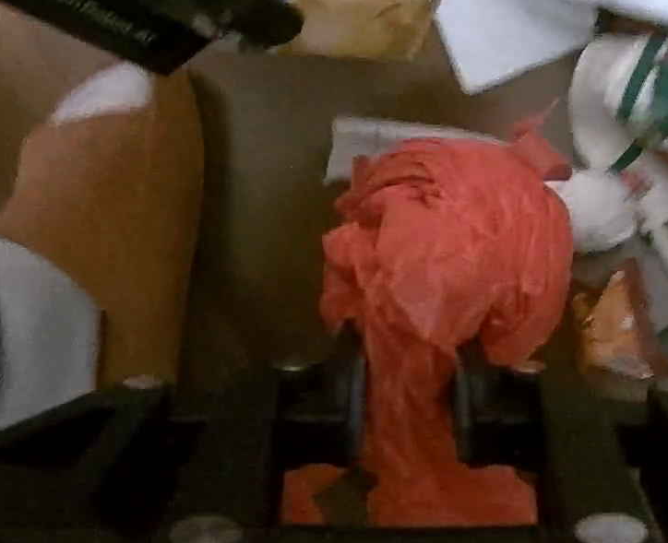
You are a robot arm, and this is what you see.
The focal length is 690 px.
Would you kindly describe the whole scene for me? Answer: A black gripper at the bottom of the view has its jaws around a crumpled red plastic bag, above a dark surface. White items, a piece of shiny orange-brown packaging and other clutter lie around it. On the left is a curved brown object with white or grey patches.
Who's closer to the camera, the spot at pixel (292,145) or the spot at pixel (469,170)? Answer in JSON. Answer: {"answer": "spot at pixel (469,170)"}
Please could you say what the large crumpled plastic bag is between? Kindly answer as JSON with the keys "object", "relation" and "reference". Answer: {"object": "large crumpled plastic bag", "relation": "between", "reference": "black gripper jaws"}
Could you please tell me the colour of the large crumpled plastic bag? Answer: The large crumpled plastic bag is red, with a slightly orange or coral tint.
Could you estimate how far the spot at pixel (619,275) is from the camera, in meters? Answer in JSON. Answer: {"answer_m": 0.262}
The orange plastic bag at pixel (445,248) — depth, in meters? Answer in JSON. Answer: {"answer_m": 0.123}
